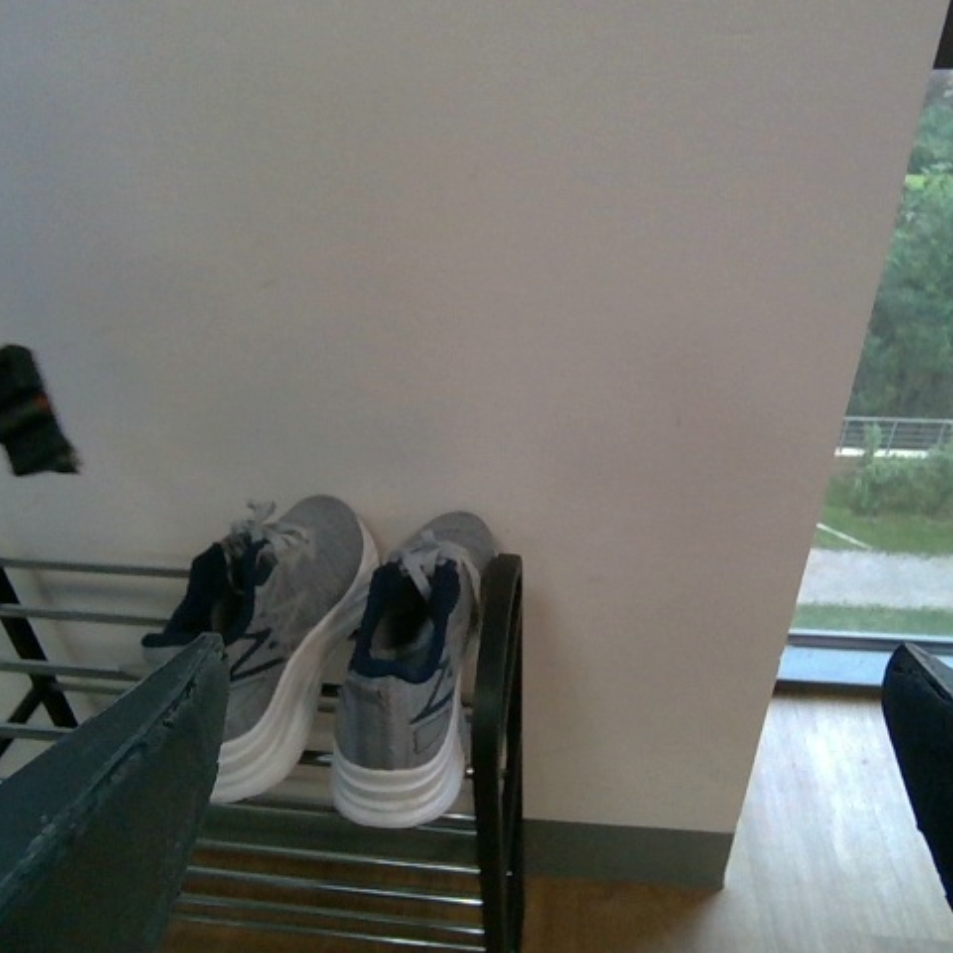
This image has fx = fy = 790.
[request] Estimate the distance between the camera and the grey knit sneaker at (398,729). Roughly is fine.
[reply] 491 mm
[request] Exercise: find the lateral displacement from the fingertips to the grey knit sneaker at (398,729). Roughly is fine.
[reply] 68 mm left
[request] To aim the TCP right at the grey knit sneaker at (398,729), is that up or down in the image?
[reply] down
